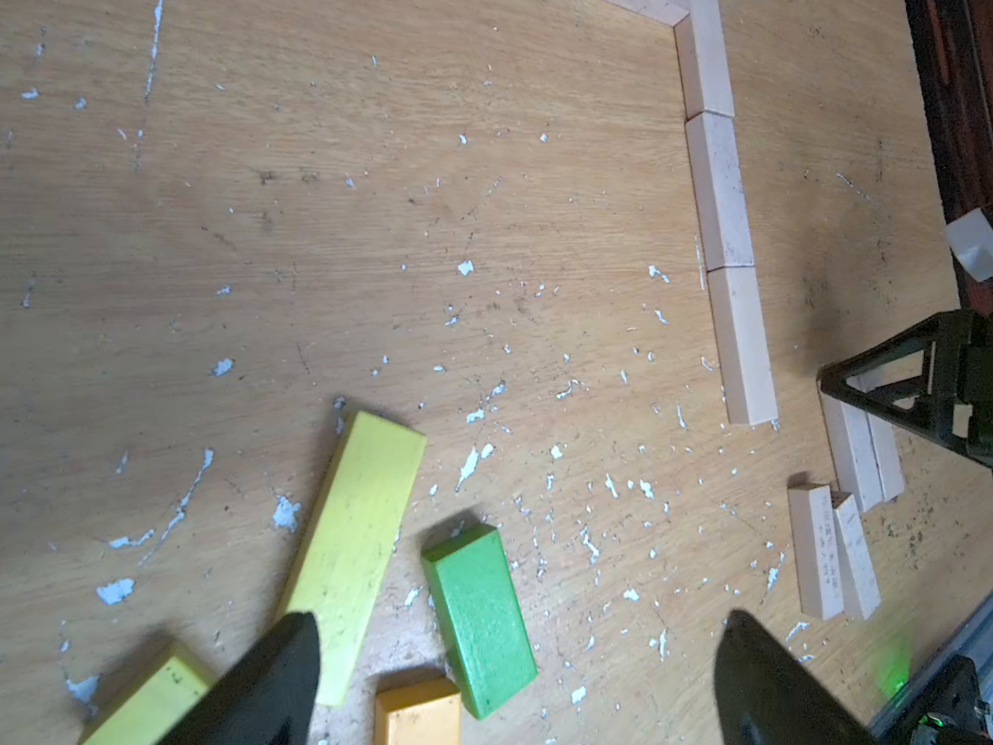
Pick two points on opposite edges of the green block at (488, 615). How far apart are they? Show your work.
Physical size ~ 3.3 cm
Edges: (441, 629), (520, 607)
Size in the image = sqrt((520 - 441)**2 + (629 - 607)**2) = 82 px
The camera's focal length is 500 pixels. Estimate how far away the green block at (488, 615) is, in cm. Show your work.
Distance from the camera = focal length * physical size / size in the image = 500 * 3.3 / 82 = 20.1 cm
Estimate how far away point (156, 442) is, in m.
0.162
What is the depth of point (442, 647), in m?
0.203
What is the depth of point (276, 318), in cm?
18.4
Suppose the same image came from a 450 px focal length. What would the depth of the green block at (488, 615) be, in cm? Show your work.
Distance from the camera = focal length * physical size / size in the image = 450 * 3.3 / 82 = 18.1 cm
